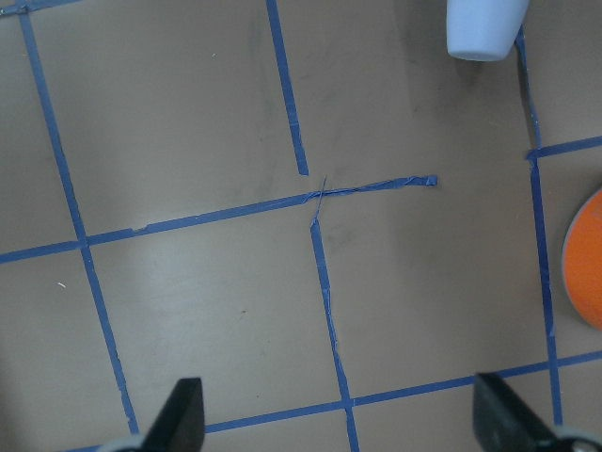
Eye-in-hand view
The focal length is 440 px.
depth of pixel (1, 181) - 45 cm
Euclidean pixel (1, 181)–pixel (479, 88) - 50 cm
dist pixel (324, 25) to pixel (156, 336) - 37 cm
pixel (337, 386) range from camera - 49 cm
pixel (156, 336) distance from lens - 48 cm
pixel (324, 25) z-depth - 43 cm
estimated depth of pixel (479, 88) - 44 cm
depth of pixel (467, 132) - 45 cm
